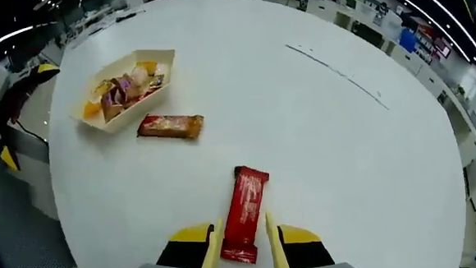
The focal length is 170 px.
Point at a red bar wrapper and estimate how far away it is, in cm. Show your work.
Pixel: (244, 214)
Opposite edges: (229, 212), (259, 217)
Apparent span = √((259 - 229)² + (217 - 212)²) = 30 px
Physical span ≈ 2.7 cm
Depth = focal length × physical span / apparent span = 170 × 2.7 / 30 = 15.3 cm
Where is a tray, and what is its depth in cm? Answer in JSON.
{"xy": [165, 57], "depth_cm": 27.1}
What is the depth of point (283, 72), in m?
0.297
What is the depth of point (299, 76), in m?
0.295
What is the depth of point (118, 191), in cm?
15.8
